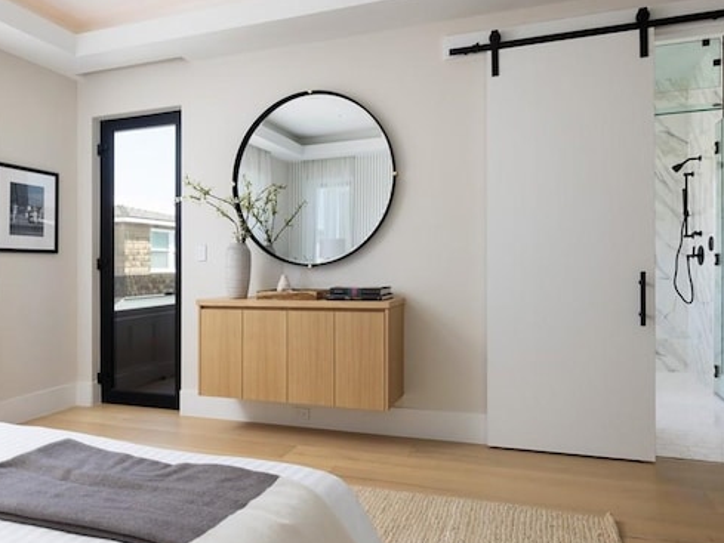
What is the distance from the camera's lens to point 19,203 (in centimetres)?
368

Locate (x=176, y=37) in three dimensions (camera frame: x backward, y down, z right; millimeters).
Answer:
(-3428, -1546, -1223)

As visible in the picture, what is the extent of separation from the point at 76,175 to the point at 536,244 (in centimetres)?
350

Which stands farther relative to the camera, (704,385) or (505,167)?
(704,385)

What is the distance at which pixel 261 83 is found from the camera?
369cm

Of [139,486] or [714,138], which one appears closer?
[139,486]

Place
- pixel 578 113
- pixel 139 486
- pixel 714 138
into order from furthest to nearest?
pixel 714 138, pixel 578 113, pixel 139 486

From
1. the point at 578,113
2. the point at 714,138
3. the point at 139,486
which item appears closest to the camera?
the point at 139,486

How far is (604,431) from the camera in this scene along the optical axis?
3061 mm

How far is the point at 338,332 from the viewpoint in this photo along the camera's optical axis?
10.2ft

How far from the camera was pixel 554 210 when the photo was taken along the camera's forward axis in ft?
10.3

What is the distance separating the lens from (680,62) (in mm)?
5157

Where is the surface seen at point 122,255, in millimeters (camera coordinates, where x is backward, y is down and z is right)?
(-4176, -131, -1925)

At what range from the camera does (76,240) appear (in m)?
4.17

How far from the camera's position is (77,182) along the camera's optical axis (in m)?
4.15

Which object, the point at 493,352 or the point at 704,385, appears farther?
the point at 704,385

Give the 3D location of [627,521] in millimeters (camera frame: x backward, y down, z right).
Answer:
(-2315, 1026, 1083)

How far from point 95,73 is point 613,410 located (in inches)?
171

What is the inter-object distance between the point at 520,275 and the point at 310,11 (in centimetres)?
200

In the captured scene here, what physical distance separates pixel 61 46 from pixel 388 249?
2.67 metres

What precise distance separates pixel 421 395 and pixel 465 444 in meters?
0.38

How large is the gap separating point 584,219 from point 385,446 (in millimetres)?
1725

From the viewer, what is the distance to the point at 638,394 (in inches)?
119
